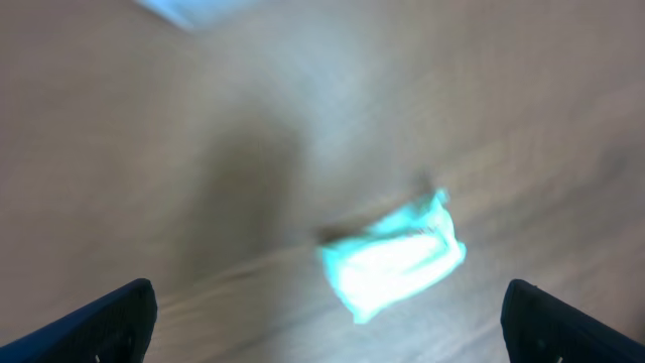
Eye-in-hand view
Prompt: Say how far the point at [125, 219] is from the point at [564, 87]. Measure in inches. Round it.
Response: 17

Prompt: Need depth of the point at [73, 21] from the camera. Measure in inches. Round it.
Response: 11

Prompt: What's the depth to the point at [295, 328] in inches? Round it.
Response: 13

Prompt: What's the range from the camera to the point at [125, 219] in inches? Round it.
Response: 12

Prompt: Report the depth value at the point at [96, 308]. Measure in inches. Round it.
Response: 3

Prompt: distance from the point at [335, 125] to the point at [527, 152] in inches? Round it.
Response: 8

